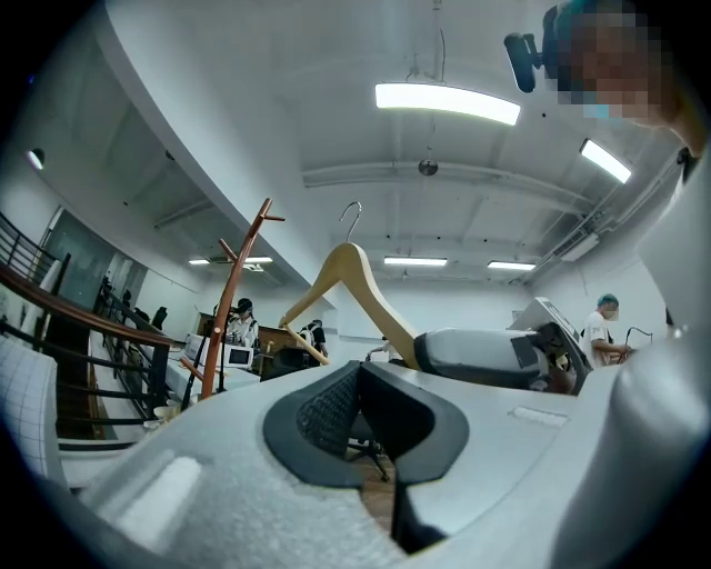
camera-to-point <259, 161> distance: 138 centimetres
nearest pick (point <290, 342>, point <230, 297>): point <230, 297>
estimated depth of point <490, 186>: 179 centimetres
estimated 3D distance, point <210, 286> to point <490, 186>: 782 centimetres
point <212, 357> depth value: 36 centimetres
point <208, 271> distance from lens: 501 centimetres
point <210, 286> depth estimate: 482 centimetres
